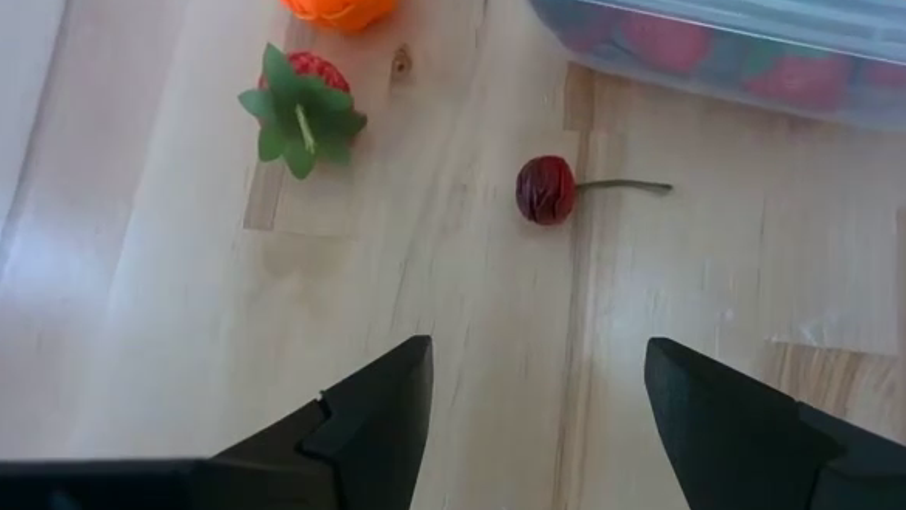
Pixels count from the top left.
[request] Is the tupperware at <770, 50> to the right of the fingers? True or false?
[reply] True
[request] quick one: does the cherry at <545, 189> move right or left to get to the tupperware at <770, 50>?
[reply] Right
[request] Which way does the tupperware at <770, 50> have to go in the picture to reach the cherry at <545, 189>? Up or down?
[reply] Down
